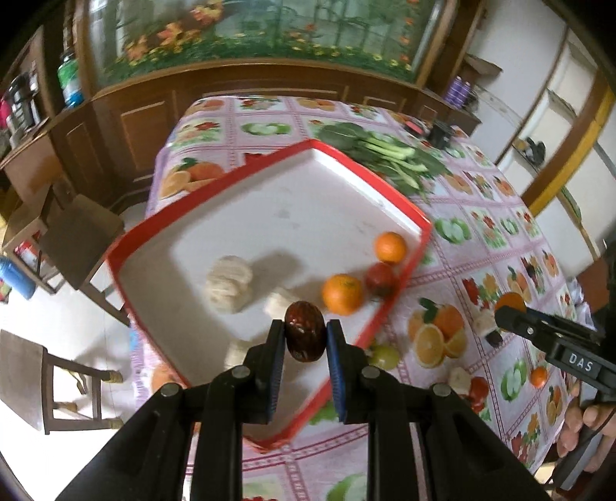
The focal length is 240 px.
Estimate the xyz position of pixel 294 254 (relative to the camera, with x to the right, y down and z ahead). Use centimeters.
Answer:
(-0.9, -1.0, 22.4)

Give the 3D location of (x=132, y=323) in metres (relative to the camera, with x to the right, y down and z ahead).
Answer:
(-0.164, 0.055, 0.177)

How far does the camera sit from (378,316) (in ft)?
0.611

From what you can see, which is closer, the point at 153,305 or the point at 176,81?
the point at 153,305

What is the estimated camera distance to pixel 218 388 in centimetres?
6.6

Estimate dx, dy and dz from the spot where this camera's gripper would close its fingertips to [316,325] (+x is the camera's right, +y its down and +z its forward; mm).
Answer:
(6, -5, -17)

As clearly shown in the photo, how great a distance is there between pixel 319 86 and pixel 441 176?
3.070 ft

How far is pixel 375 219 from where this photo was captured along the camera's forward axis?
10.90 inches

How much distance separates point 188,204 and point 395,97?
1.452 metres

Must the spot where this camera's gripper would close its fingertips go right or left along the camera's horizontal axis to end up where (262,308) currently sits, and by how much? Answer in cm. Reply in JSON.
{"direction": "left", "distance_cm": 3.4}

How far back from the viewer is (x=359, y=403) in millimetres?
67

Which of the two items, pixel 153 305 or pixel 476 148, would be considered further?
pixel 476 148

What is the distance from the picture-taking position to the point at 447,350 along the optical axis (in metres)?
0.209

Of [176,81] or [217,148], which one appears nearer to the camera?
[217,148]

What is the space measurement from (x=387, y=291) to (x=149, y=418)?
19.5 cm

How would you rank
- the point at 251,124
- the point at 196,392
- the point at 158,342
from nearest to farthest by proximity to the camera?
the point at 196,392
the point at 158,342
the point at 251,124

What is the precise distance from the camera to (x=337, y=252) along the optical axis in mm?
237

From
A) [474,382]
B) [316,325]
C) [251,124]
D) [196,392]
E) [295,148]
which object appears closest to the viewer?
[196,392]

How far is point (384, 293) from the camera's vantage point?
201mm

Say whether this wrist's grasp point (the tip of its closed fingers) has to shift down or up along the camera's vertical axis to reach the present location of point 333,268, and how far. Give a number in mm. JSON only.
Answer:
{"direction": "up", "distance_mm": 32}

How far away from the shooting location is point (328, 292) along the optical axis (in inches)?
7.38

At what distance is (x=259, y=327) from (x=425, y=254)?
215mm

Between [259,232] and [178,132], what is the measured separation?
285 mm

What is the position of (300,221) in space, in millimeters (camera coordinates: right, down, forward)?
(-4, -47, 248)

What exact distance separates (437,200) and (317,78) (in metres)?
0.999

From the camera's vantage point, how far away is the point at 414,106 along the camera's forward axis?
1136 millimetres

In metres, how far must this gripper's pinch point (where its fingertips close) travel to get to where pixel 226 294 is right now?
0.064
